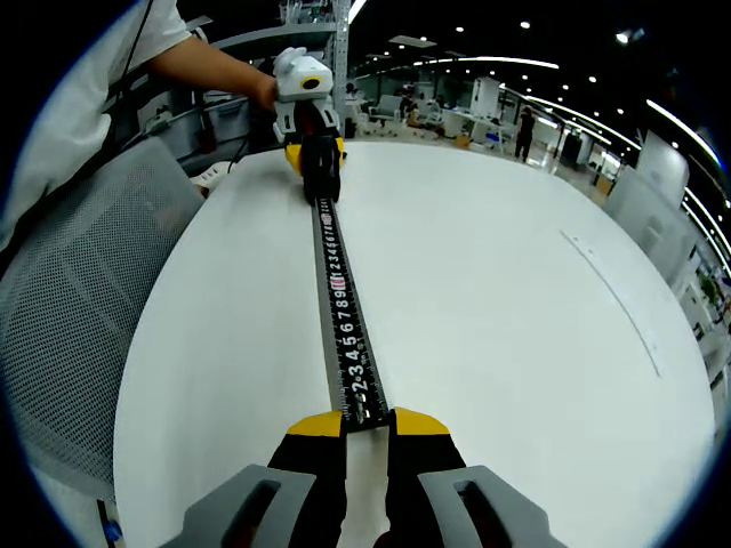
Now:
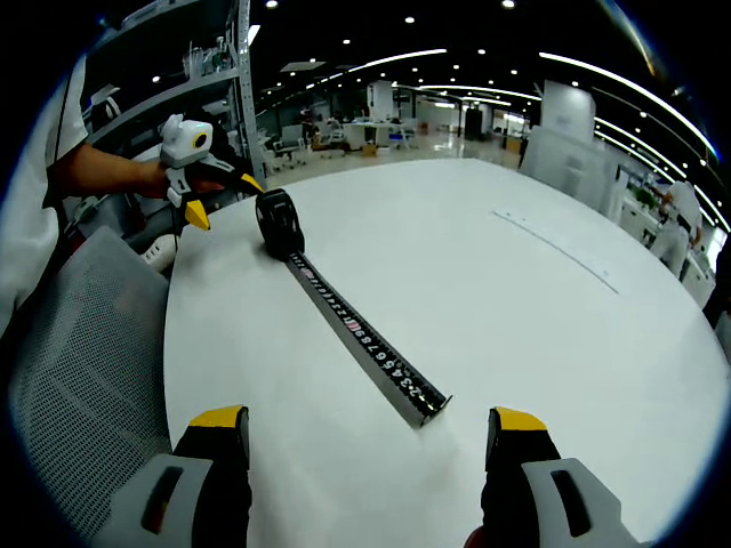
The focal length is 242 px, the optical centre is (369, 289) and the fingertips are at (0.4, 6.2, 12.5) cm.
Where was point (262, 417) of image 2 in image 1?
[210, 355]
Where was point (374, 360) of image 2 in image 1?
[334, 329]
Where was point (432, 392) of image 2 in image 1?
[378, 396]
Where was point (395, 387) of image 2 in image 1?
[338, 371]
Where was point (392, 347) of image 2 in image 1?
[364, 323]
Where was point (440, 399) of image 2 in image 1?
[382, 409]
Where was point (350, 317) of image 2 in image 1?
[340, 274]
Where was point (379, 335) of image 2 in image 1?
[359, 304]
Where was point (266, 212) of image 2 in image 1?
[308, 149]
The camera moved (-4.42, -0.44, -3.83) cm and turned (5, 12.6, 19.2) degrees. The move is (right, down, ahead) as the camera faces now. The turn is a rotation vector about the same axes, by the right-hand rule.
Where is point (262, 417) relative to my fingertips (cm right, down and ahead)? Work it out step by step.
Same point in image 1: (210, 355)
Lens distortion: too large to triangulate
Depth by eye: about 15.0 cm
Right of the camera: about -8.0 cm
Down from the camera: about 9.5 cm
From the fingertips = (right, down, depth) - fingertips = (-8.0, 9.5, 15.0) - (0.4, 6.2, 12.5) = (-8.4, 3.3, 2.5) cm
Would the fingertips close on that exact spot? no
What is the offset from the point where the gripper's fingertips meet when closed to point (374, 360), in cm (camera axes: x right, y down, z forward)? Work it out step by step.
Same point in image 1: (334, 329)
Lens distortion: small
Corrected for the turn = (334, 329) rotated by (-5, -12.6, -19.2) degrees = (297, 373)
Parallax in x = 297 - 374 = -77 px
Pixels from centre = 297 - 369 = -72 px
Depth = (focal length * move right - pixels from centre * move ahead) / parallax = (242 * (-4.42) - (-72) * (-3.83)) / (-77) = (-1069.64 - 275.76) / (-77) = -1345.4 / (-77) = 17.5 cm
Right of the camera: about 0.4 cm
Down from the camera: about 5.3 cm
From the fingertips = (right, down, depth) - fingertips = (0.4, 5.3, 17.5) - (0.4, 6.2, 12.5) = (0.0, -0.9, 5.0) cm
Would the fingertips close on that exact spot? no
